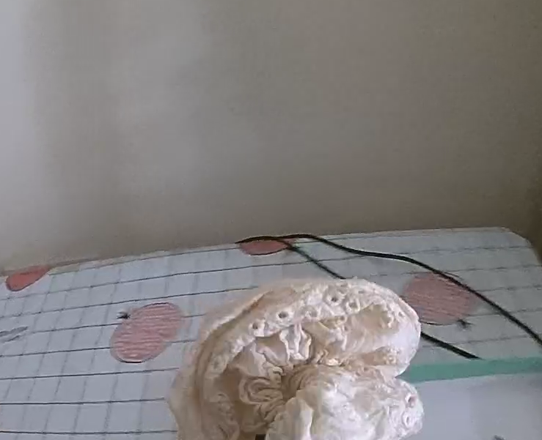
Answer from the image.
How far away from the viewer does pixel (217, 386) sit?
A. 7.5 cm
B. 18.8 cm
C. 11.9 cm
C.

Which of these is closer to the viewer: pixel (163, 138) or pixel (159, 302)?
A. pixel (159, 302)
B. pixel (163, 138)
A.

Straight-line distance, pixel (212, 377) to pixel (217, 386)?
0.4 cm

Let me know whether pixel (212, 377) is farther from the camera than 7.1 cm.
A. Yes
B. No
A.

